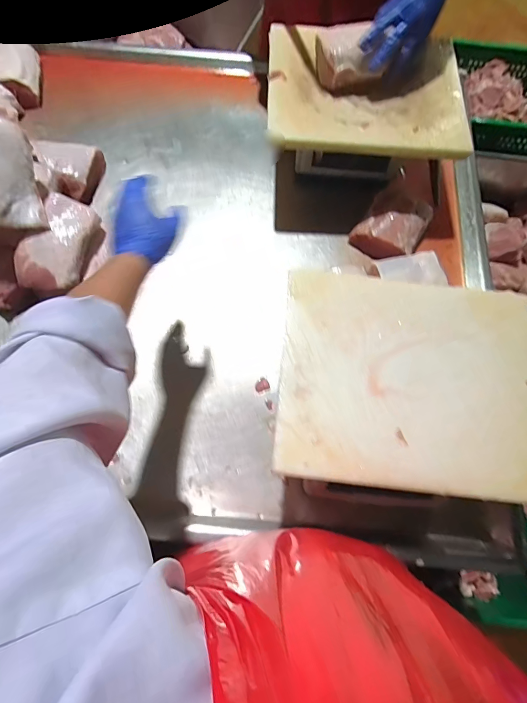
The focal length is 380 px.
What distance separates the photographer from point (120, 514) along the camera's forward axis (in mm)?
225

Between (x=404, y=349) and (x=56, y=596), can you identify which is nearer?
(x=56, y=596)

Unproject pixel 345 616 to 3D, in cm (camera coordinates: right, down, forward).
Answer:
(5.4, 17.5, 25.1)

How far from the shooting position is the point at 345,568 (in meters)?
0.323

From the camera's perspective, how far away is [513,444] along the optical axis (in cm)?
50.0

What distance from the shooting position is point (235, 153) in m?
0.890

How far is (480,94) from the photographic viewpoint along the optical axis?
1.125 metres

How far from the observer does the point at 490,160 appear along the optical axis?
3.904 feet

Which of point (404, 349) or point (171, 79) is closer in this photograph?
point (404, 349)

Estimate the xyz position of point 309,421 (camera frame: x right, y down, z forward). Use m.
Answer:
(0.060, 0.092, 0.499)

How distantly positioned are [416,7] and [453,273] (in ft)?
1.517

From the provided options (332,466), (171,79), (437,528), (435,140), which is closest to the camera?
(332,466)

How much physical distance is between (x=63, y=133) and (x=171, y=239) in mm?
656

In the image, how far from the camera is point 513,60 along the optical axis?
125.2 centimetres

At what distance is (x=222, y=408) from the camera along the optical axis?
0.684 m

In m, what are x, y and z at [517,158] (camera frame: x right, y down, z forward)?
(0.757, -0.576, 1.135)

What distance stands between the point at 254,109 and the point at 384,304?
69.8 centimetres

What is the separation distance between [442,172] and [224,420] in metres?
0.759

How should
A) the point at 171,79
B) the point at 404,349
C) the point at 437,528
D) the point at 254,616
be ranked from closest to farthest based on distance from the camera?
the point at 254,616 < the point at 404,349 < the point at 437,528 < the point at 171,79

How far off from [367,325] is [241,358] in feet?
0.861

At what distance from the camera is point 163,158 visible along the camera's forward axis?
34.67 inches

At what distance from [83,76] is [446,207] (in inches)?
38.77

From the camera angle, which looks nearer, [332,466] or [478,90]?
[332,466]
